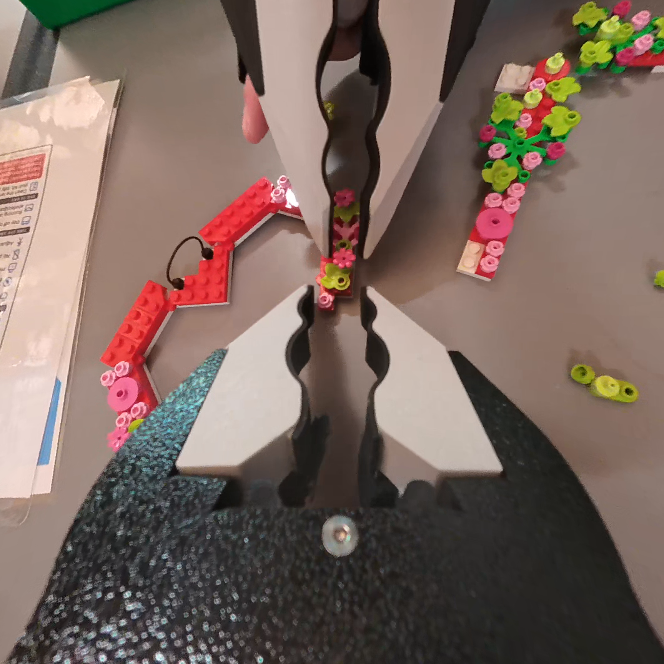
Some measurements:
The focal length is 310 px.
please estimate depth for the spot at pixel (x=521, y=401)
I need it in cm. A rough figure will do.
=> 13
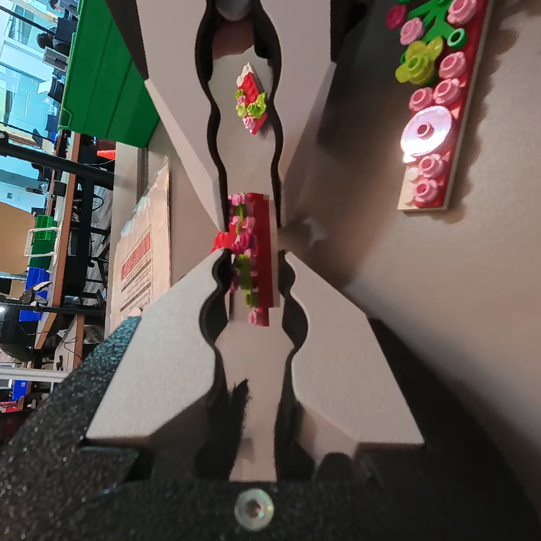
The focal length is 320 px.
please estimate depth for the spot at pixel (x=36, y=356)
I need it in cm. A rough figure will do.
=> 304
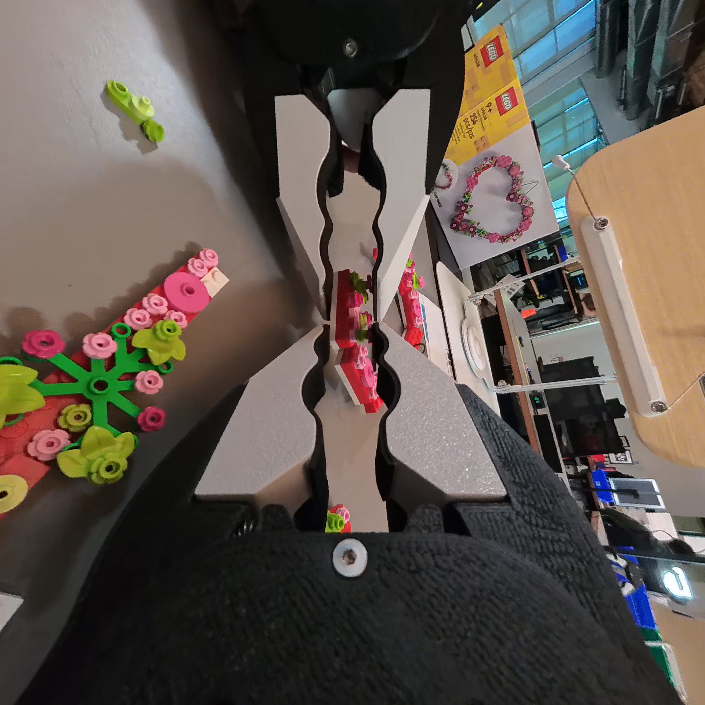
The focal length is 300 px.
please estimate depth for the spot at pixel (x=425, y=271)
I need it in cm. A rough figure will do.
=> 36
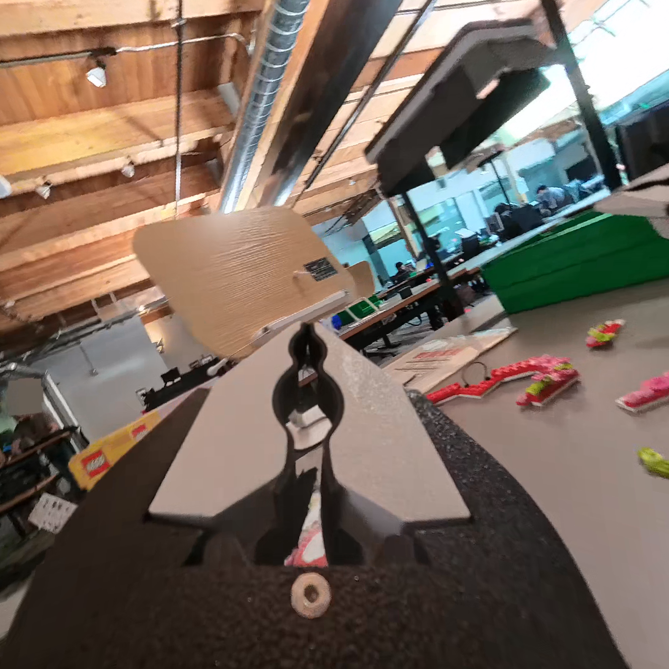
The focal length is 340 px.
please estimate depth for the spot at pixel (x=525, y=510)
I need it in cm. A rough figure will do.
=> 7
